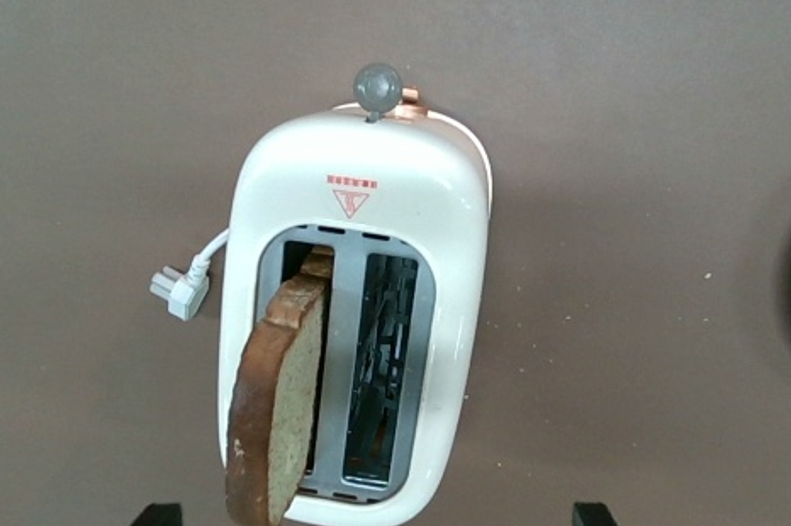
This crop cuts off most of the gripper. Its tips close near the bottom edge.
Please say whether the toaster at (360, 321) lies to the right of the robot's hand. No.
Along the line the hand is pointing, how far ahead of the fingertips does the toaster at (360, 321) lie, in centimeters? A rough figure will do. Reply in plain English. Estimated 17cm.
